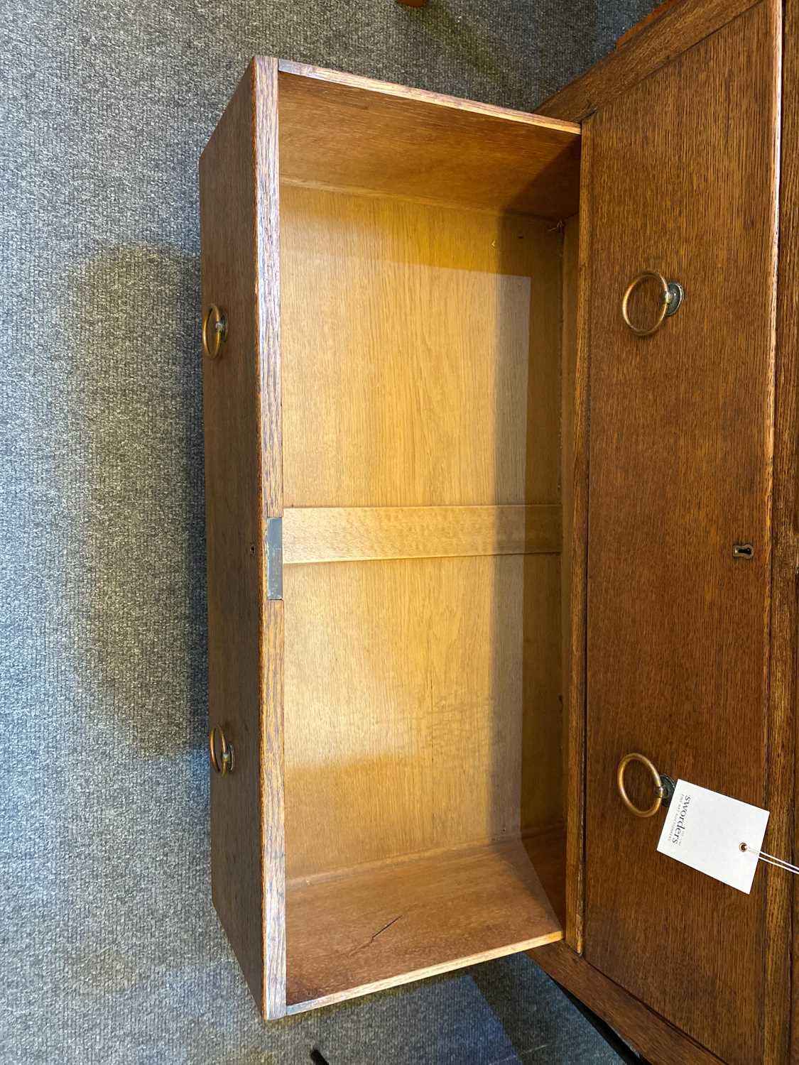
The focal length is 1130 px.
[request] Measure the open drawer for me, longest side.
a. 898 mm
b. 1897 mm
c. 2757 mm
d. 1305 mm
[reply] a
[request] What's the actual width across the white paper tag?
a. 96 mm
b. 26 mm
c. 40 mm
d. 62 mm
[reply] d
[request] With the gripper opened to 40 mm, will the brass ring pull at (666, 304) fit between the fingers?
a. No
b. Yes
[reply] a
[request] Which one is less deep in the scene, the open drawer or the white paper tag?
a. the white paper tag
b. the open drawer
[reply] a
